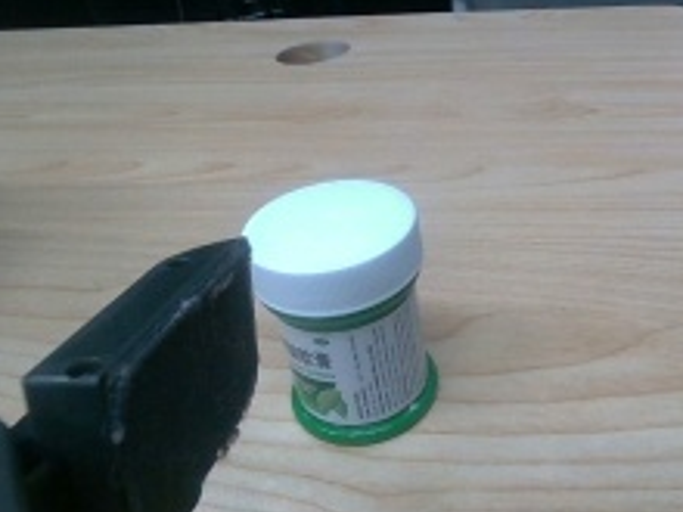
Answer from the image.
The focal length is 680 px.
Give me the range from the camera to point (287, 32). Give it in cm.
50.7 cm

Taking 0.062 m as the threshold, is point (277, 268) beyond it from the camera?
Yep

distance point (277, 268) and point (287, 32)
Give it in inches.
15.7 in

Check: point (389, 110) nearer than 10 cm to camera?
Nope

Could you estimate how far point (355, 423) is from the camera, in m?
0.168 m

